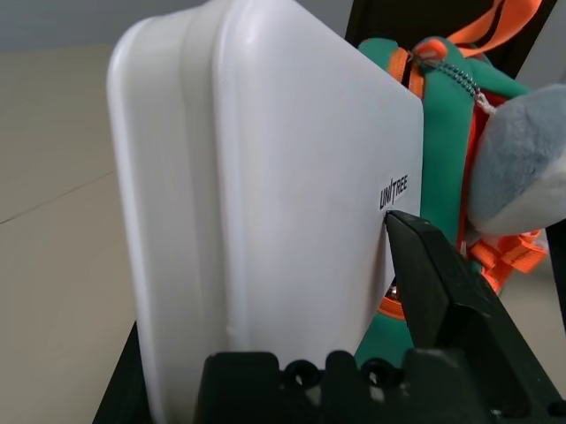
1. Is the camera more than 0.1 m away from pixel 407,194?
Yes.
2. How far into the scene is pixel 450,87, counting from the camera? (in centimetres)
21.7 cm.
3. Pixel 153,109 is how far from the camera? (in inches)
2.7 in.
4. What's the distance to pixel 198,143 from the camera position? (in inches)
2.6 in.
